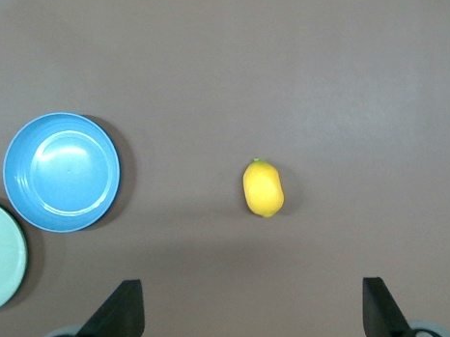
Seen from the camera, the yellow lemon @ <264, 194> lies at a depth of five hundred fifty-four millimetres.
